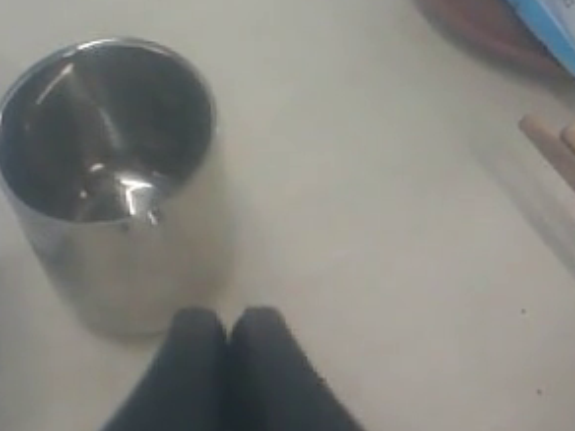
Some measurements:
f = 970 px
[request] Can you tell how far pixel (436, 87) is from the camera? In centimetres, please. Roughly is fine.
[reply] 38 cm
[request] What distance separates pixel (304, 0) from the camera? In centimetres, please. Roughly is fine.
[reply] 40 cm
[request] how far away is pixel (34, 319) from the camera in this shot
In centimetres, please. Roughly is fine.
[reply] 33 cm
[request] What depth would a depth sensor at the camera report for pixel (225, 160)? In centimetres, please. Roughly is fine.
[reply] 36 cm
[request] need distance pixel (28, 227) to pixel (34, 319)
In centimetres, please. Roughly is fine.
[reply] 7 cm
